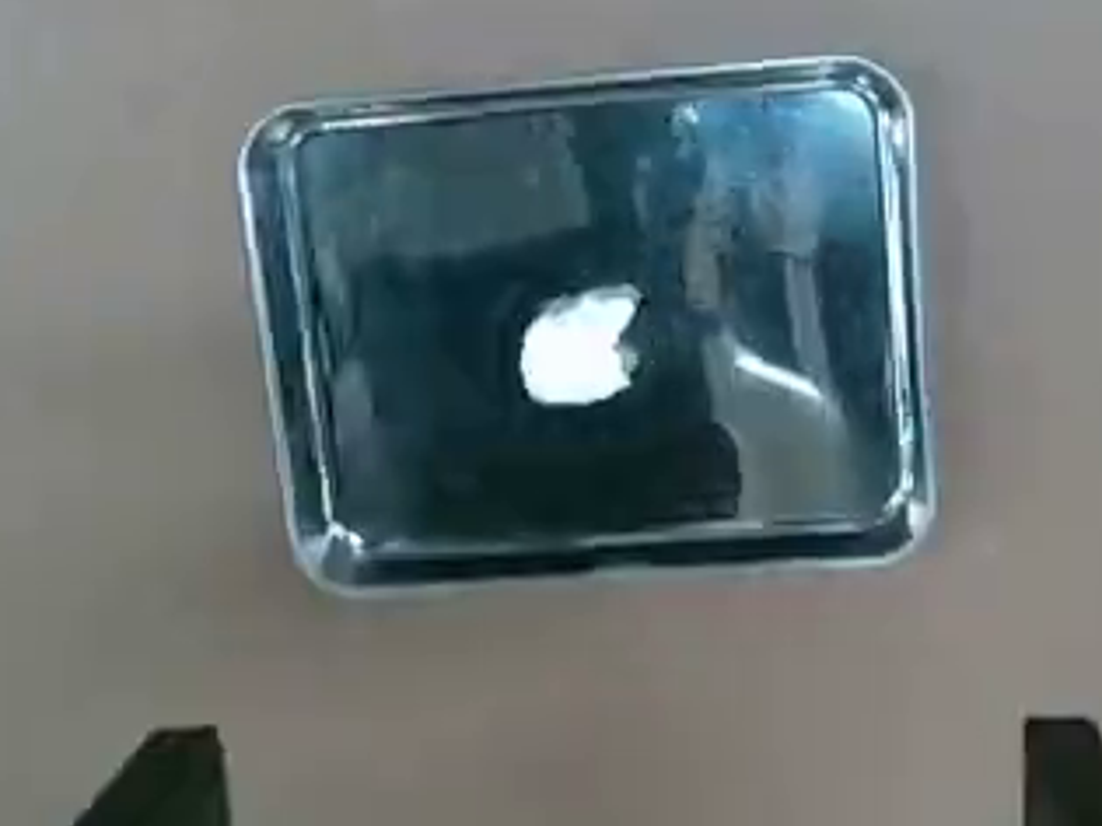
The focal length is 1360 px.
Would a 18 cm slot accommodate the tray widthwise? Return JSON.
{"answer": false}
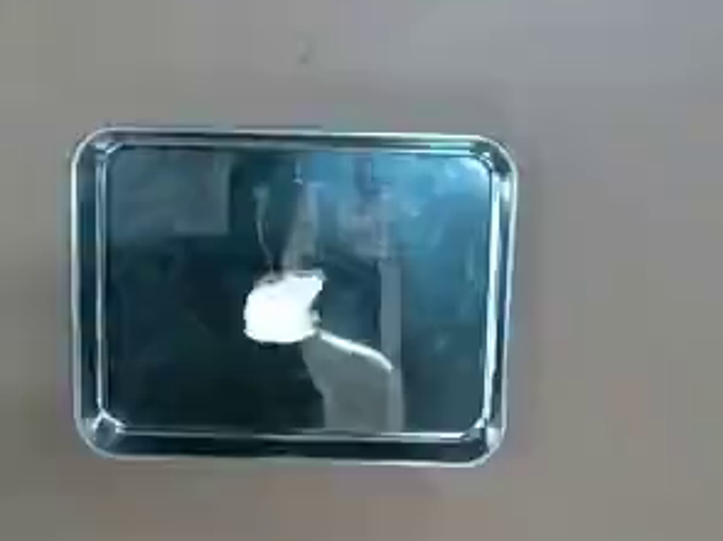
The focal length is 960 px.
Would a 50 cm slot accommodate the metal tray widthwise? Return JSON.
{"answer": true}
